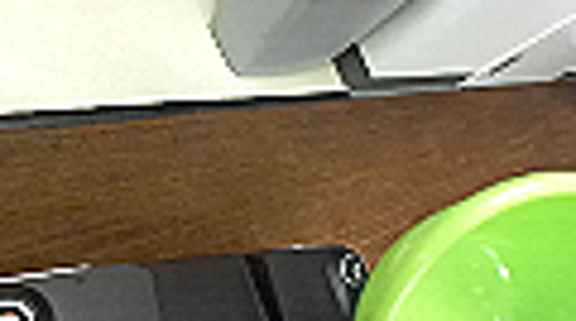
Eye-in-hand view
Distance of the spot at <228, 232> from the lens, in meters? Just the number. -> 0.913
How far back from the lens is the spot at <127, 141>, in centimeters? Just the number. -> 86.7
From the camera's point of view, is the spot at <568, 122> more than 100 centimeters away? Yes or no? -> Yes
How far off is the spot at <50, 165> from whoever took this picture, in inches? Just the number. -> 32.0
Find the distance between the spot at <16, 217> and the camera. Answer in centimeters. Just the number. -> 75.2
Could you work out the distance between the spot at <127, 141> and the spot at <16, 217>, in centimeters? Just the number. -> 24.1
